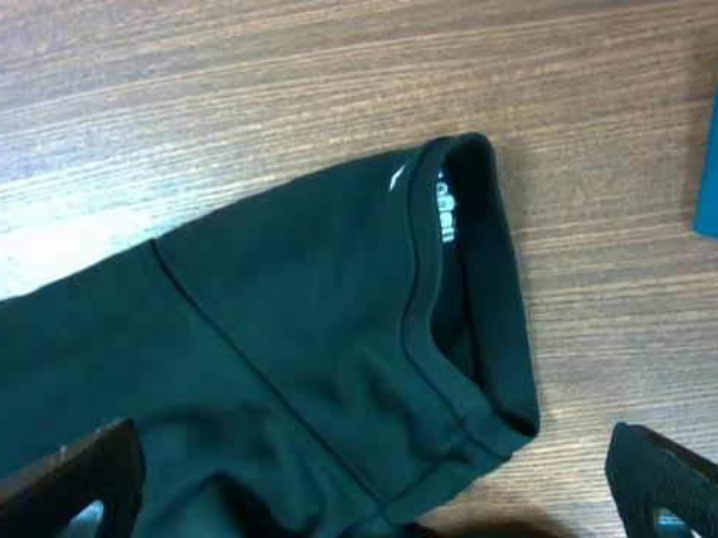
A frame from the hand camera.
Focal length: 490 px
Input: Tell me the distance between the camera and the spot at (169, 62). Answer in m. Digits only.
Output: 0.252
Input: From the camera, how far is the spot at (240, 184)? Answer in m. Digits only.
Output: 0.240
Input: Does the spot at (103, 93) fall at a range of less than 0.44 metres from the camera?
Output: Yes.
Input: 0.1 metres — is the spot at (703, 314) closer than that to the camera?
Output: No.
